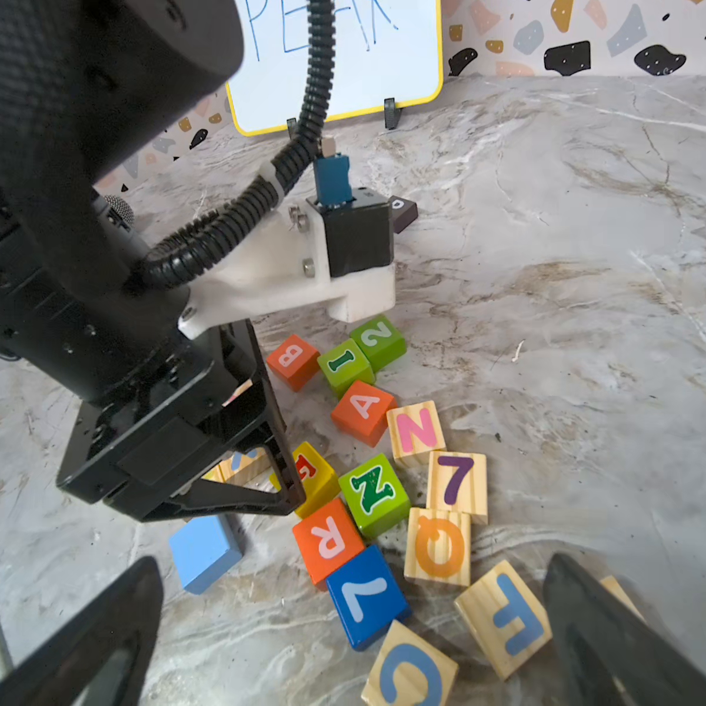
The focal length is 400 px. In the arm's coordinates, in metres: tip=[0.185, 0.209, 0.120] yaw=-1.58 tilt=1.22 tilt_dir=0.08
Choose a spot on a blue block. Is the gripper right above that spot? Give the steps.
Blue block: pixel (364, 589)
Where the gripper would land: (412, 647)
Gap right in the image ≈ -0.020 m
Gap up in the image ≈ 0.021 m
Image right, in the arm's axes = (cos(yaw), sin(yaw)) = (cos(-1.58), sin(-1.58)) = (-0.009, -1.000)
Image up, in the arm's axes = (-sin(yaw), cos(yaw)) = (1.000, -0.009)
Move = gap right × image right + gap up × image up = -0.020 × (-0.009, -1.000) + 0.021 × (1.000, -0.009) = (0.021, 0.020) m
Goal = tip + move = (0.185, 0.209) + (0.021, 0.020) = (0.206, 0.229) m
Length of the move = √(0.021² + 0.020²) = 0.029 m
Lined up (within 0.02 m)? 0.029 ≥ 0.02, so no
